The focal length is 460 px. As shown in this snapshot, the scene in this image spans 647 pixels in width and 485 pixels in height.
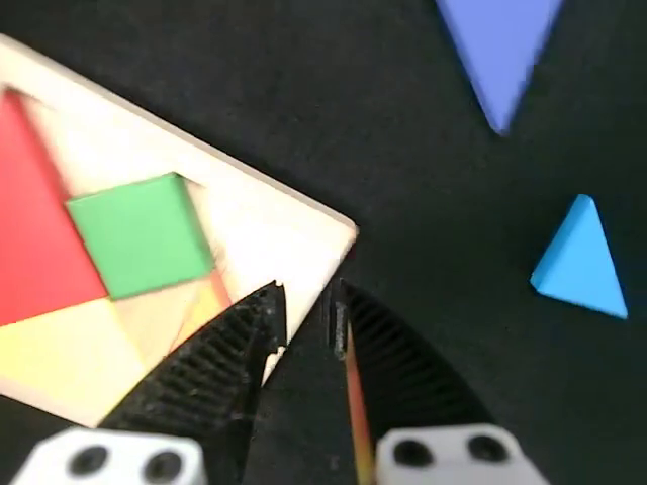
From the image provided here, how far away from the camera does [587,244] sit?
0.149 m

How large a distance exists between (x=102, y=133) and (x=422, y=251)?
0.362ft

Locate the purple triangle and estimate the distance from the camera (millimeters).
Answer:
(500, 46), 133 millimeters

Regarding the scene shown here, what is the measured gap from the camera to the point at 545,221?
15.6 cm

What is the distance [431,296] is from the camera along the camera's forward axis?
0.166m

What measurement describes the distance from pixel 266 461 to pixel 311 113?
14.3cm

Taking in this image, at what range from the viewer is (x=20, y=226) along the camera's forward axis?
0.148 meters

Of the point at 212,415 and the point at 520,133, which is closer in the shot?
the point at 212,415

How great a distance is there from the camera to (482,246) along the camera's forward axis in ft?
0.523

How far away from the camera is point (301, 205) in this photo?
0.146 meters

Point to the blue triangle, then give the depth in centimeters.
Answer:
[581, 258], 15.1 centimeters

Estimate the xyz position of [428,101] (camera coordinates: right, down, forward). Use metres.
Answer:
(0.034, -0.041, 0.142)

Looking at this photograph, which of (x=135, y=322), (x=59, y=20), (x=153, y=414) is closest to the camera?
(x=153, y=414)

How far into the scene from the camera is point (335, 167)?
0.149 m

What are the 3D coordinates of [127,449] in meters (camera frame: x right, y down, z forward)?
(-0.031, 0.035, 0.074)

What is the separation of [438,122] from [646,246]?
0.088 m

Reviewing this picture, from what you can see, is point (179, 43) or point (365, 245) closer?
point (179, 43)

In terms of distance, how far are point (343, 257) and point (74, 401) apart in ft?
0.387

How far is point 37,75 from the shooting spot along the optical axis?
135 millimetres
